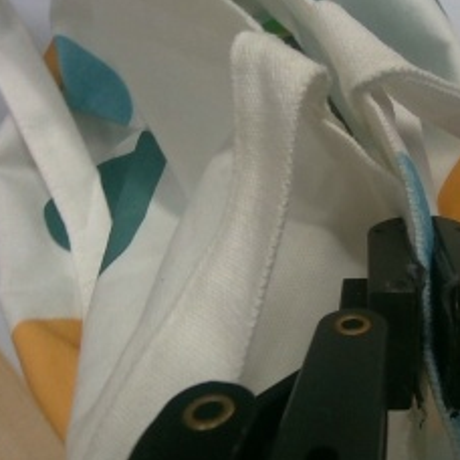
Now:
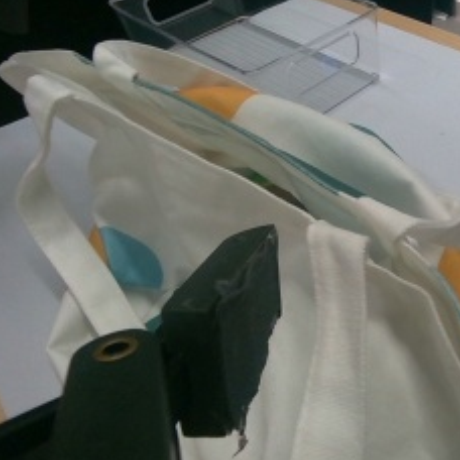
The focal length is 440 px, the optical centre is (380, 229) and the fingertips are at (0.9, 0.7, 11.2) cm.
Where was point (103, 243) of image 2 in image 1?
[56, 57]
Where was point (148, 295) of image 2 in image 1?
[103, 127]
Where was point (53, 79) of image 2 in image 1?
out of view
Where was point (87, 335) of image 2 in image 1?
[24, 162]
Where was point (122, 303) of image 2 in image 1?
[69, 129]
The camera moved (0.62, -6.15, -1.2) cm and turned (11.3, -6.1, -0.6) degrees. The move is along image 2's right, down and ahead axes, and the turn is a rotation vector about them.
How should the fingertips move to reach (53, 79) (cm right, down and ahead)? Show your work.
In image 1: out of view, so can't triangulate
Depth ≈ 23.2 cm
Right of the camera ≈ -17.4 cm
Down from the camera ≈ -8.0 cm
From the fingertips = (right, down, depth) - fingertips = (-17.4, -8.0, 23.2) - (0.9, 0.7, 11.2) = (-18.3, -8.7, 12.0) cm
Would the fingertips close on that exact spot? no
